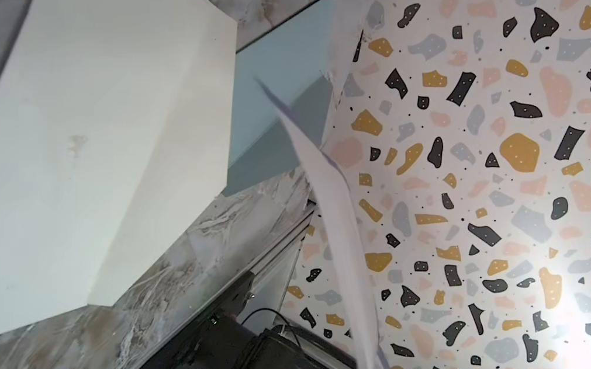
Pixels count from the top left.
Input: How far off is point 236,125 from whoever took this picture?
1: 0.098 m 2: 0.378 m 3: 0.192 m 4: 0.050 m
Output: 2
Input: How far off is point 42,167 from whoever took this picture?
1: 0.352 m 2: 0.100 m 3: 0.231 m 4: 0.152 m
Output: 3
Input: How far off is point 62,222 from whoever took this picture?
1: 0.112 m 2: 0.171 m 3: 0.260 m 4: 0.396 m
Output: 3
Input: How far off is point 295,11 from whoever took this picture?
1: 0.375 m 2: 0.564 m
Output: 1
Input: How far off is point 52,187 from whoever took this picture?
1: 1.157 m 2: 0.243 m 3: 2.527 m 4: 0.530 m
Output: 2
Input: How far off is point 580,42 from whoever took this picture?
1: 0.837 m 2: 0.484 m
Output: 2
